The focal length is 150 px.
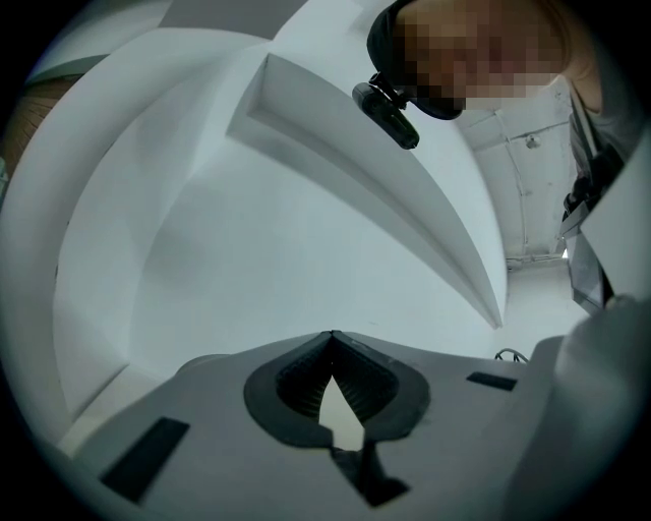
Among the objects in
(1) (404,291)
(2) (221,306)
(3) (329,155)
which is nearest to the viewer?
(2) (221,306)

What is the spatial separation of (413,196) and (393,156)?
17.8 cm

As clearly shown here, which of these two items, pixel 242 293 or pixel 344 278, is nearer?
pixel 242 293

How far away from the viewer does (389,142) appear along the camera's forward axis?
325 millimetres

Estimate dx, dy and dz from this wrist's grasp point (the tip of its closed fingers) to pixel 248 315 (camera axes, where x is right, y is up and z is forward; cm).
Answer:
(-17.3, -6.7, 17.9)

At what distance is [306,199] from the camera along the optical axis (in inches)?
14.27

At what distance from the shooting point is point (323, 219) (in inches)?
15.05

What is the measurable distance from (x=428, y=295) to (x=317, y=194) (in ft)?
2.032

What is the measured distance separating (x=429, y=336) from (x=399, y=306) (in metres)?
0.330

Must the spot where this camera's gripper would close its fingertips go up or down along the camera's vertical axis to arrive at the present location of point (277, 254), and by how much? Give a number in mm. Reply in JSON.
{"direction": "up", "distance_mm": 61}

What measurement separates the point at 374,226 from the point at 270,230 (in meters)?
0.310

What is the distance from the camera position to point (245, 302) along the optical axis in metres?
0.288

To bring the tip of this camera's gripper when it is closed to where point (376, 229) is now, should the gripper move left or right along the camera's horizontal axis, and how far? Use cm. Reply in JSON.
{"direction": "right", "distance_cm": 14.6}

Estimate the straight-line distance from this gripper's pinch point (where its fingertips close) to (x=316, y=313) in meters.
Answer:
0.265

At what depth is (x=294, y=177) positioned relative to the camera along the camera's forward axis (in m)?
0.350

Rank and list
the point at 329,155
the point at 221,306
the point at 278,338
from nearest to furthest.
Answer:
the point at 221,306 → the point at 278,338 → the point at 329,155

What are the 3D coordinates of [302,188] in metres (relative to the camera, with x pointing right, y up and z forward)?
(-0.063, 0.173, 0.359)

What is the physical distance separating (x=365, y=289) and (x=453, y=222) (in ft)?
1.452

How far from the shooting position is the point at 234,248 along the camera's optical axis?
11.19 inches

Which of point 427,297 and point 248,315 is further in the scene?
point 427,297

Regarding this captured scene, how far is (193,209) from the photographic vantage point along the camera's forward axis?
0.806 ft

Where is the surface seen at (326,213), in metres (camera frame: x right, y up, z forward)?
(-0.005, 0.117, 0.386)

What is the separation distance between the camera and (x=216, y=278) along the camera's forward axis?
264 mm

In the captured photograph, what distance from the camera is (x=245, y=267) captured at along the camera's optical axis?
0.293 m

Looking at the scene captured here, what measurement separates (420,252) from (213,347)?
733 millimetres

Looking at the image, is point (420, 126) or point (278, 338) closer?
point (278, 338)

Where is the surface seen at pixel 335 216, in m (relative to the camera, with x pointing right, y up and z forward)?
(0.019, 0.112, 0.398)
